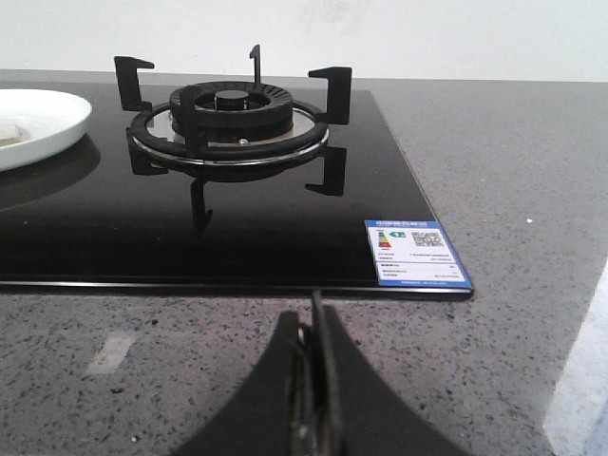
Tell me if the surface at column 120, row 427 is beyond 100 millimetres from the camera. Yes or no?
Yes
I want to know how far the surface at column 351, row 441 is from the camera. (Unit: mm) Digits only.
63
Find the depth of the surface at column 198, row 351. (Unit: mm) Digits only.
200
